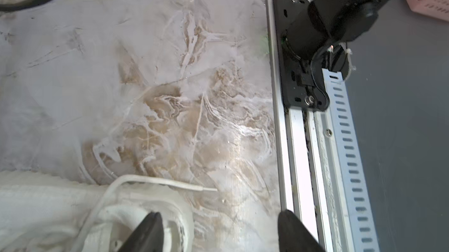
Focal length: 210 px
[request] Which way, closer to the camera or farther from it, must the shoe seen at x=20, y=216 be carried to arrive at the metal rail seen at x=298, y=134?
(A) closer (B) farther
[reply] (B) farther
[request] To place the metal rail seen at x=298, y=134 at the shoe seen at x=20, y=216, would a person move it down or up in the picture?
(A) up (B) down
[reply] (B) down
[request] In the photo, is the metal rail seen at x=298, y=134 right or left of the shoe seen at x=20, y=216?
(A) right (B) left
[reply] (A) right
